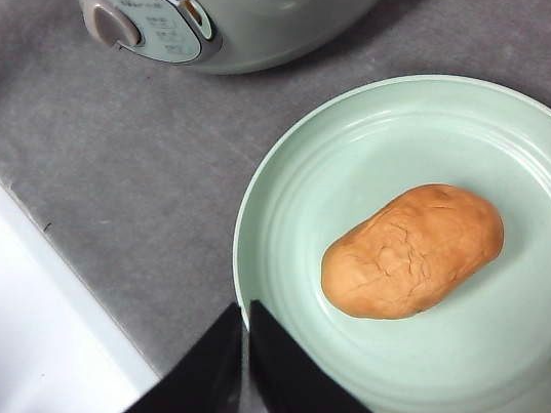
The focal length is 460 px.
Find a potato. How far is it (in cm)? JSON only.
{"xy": [395, 264], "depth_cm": 21.8}
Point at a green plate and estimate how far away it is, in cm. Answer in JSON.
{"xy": [466, 372], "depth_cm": 24.0}
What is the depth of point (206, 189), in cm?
32.5
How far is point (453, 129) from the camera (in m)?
0.27
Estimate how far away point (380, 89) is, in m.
0.28
